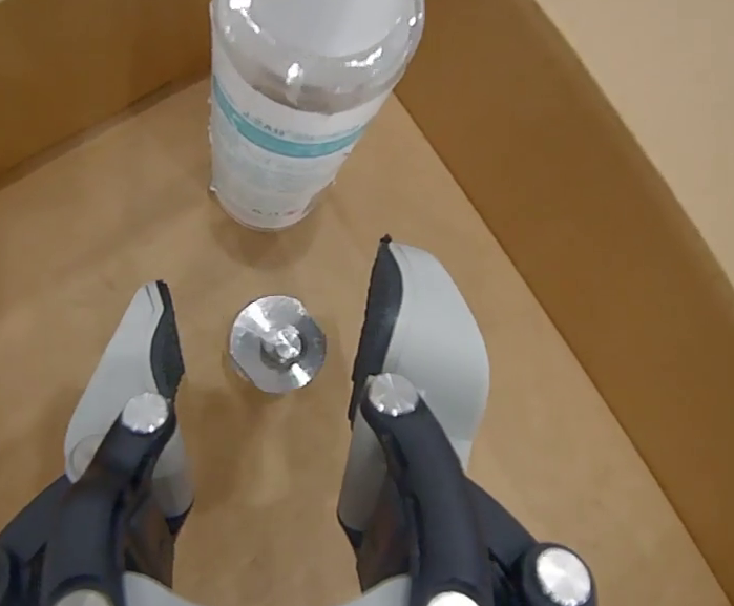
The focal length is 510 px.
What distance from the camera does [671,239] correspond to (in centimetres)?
14.8

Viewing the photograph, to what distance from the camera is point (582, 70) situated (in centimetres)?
13.8

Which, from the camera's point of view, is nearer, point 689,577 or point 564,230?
point 564,230

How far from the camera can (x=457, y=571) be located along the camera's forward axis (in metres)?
0.07

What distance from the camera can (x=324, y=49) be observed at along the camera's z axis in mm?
83

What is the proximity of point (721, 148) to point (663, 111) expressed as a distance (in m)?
0.03

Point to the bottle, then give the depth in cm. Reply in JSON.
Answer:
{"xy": [314, 64], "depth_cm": 8.6}

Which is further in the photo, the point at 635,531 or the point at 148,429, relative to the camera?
the point at 635,531

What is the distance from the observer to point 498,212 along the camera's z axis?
0.631 ft

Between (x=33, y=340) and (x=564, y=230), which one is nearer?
(x=33, y=340)

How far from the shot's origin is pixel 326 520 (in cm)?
17.1

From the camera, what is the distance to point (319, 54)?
3.30 inches

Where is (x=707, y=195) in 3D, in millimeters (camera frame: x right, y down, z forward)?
(94, -30, 149)

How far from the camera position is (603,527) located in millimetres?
199

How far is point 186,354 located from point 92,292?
3.8cm

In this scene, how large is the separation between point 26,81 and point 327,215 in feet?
0.34

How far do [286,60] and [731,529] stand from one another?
0.21m

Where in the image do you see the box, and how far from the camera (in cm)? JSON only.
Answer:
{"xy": [696, 96], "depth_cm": 17.0}

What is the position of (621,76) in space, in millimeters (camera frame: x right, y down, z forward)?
(71, -64, 146)
